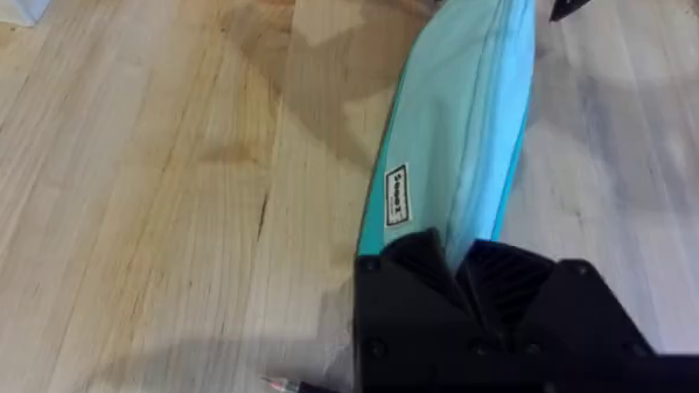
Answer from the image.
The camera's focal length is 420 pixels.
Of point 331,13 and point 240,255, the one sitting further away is point 331,13.
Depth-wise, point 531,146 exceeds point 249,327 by 7.5 centimeters.
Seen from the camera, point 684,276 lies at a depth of 27.7 centimeters.
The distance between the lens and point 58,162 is 26.4 centimeters.
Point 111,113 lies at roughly 28.2 centimeters from the camera.
